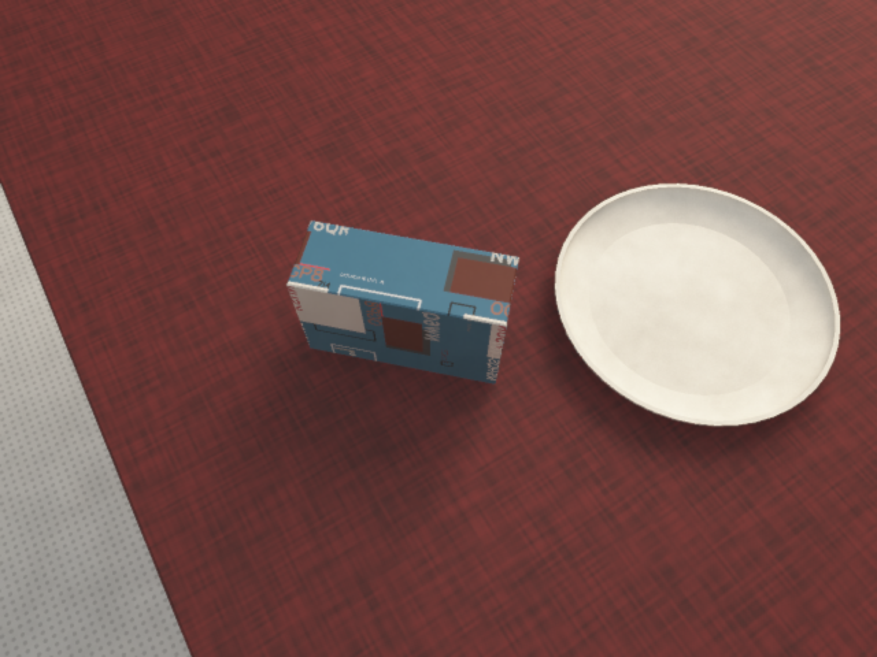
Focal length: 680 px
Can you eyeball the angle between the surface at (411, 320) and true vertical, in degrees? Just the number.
0
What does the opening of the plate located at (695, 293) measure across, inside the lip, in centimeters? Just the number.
16.8
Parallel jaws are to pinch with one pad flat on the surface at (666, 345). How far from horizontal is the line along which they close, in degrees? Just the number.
90
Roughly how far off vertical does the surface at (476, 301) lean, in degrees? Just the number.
90
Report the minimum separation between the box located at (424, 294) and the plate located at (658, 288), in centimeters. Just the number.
3.0
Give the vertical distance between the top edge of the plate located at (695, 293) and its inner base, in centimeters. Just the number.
1.3
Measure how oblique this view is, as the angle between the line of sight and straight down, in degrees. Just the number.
28
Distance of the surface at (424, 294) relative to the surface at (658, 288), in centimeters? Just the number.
17.3
